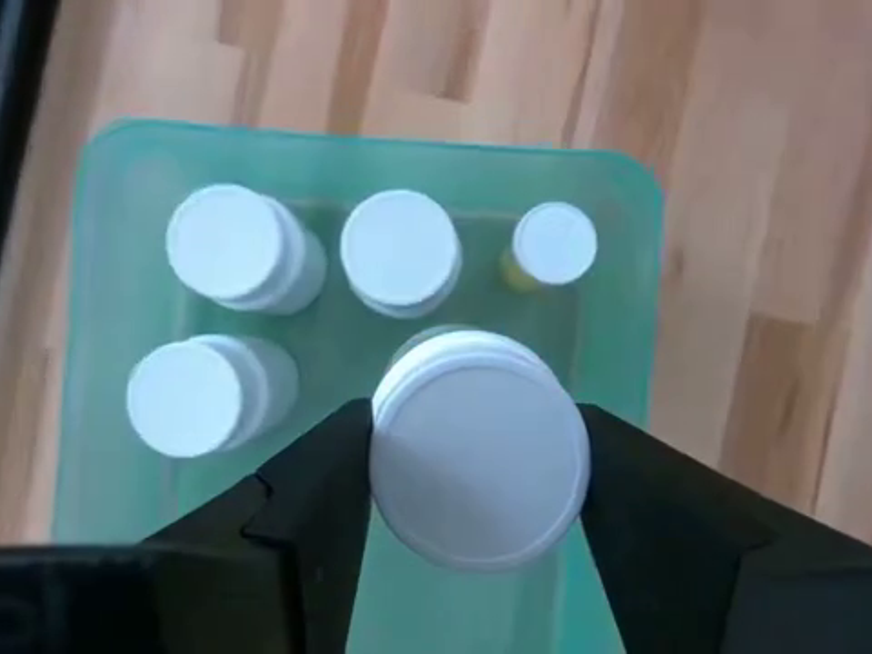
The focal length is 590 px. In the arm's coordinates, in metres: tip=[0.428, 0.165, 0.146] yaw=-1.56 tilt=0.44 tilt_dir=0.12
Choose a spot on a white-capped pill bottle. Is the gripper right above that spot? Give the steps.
White-capped pill bottle: at (478, 445)
Going straight down, the gripper lands at: (480, 435)
Offset right in the image ≈ -0.001 m
Offset up in the image ≈ 0.000 m
Image right, in the arm's axes = (cos(yaw), sin(yaw)) = (cos(-1.56), sin(-1.56)) = (0.011, -1.000)
Image up, in the arm's axes = (-sin(yaw), cos(yaw)) = (1.000, 0.011)
Move = offset right · image right + offset up · image up = -0.001 · (0.011, -1.000) + 0.000 · (1.000, 0.011) = (0.000, 0.001) m
New position = tip + move = (0.428, 0.165) + (0.000, 0.001) = (0.428, 0.166) m
Length of the move = √(0.000² + 0.001²) = 0.001 m
Lined up (within 0.02 m)? 0.001 < 0.02, so yes
